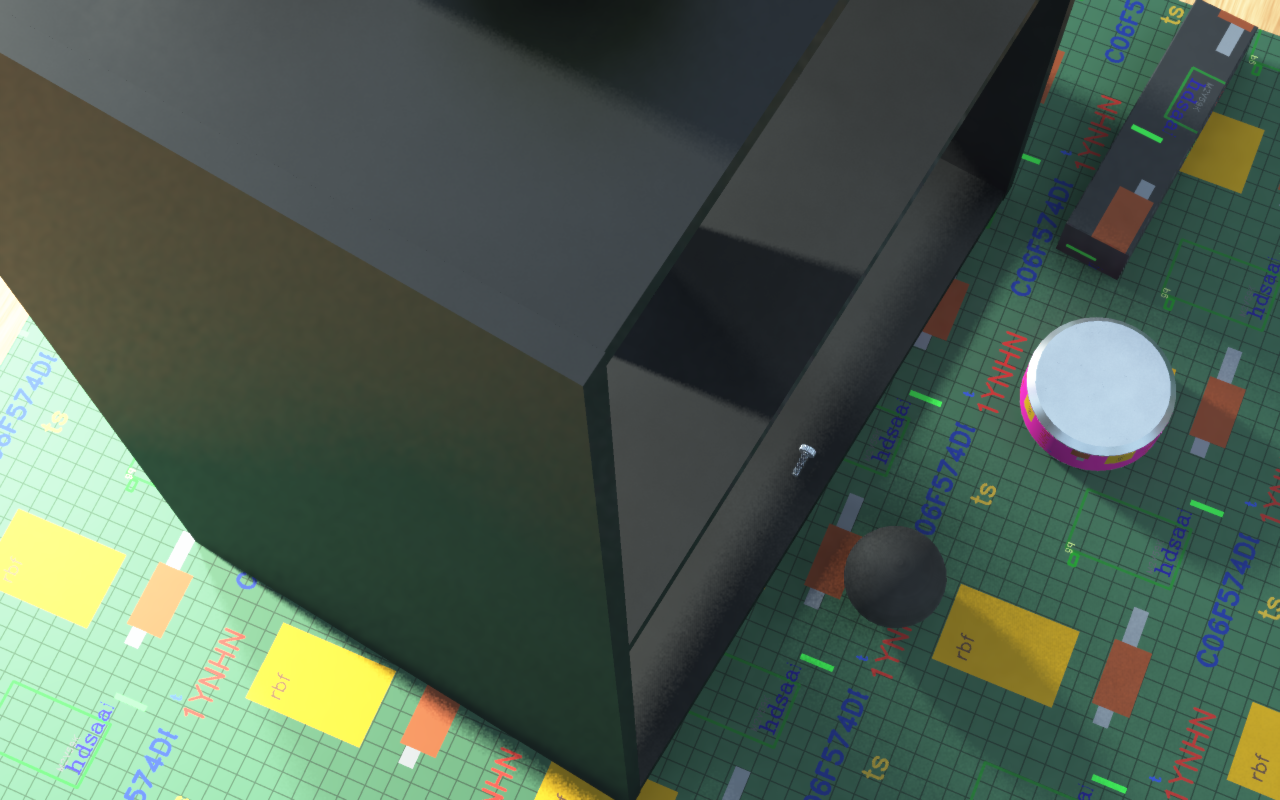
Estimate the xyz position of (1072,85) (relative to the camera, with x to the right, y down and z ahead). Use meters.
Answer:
(0.269, -0.195, 1.302)

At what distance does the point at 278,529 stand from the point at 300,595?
0.510 ft

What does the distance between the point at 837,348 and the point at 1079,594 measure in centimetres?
19.8

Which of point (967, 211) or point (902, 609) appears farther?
point (967, 211)

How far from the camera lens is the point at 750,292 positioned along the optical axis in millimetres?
898

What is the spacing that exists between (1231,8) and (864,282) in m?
1.040

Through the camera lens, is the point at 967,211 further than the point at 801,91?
Yes

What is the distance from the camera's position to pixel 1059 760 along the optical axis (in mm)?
1154

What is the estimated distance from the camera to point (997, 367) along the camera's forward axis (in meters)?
1.236

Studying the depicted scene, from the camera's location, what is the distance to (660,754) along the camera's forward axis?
1148 mm

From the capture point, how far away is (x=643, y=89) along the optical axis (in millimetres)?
574

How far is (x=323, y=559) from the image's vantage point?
1.007 meters

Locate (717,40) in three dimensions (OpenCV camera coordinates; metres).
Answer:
(0.021, -0.099, 0.579)

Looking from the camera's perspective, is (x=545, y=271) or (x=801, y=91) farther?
(x=801, y=91)

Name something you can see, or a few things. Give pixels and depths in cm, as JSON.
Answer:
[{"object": "box", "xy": [1156, 139], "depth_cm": 124.7}, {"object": "can", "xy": [1097, 394], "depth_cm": 119.2}]

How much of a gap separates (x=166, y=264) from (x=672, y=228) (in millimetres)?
203

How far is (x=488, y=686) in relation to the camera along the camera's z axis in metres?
1.057

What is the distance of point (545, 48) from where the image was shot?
1.901 feet
